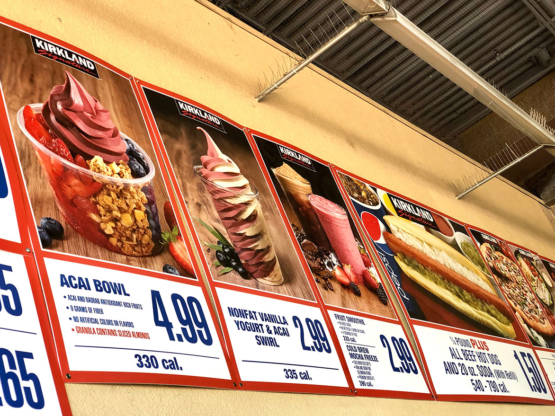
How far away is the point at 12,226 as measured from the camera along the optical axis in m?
1.68

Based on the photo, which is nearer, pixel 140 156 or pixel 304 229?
pixel 140 156

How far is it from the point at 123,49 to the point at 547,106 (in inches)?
229

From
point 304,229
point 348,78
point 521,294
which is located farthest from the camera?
point 348,78

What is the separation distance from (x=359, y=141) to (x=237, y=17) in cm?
153

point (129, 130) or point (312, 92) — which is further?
point (312, 92)

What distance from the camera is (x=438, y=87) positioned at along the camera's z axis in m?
6.00

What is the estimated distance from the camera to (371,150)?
4.30 metres

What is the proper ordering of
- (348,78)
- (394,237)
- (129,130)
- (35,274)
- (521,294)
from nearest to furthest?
(35,274), (129,130), (394,237), (521,294), (348,78)

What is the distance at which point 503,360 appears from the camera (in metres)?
3.71

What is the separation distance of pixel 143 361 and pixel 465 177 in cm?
457

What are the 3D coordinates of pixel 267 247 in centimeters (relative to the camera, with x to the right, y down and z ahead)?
(-5, 19, 262)

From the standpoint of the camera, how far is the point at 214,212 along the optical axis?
248 centimetres

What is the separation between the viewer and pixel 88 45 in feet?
8.36

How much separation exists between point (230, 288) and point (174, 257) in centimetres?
28

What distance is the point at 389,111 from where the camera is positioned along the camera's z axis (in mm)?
4910

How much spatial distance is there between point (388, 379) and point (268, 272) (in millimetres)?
832

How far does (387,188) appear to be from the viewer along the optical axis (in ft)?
13.7

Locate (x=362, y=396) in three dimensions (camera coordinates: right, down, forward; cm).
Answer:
(39, 86, 249)

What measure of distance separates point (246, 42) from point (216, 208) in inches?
61.6

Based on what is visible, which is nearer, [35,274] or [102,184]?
[35,274]

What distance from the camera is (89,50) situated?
254 centimetres

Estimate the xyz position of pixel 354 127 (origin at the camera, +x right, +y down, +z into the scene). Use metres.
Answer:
(0.60, -0.63, 4.24)
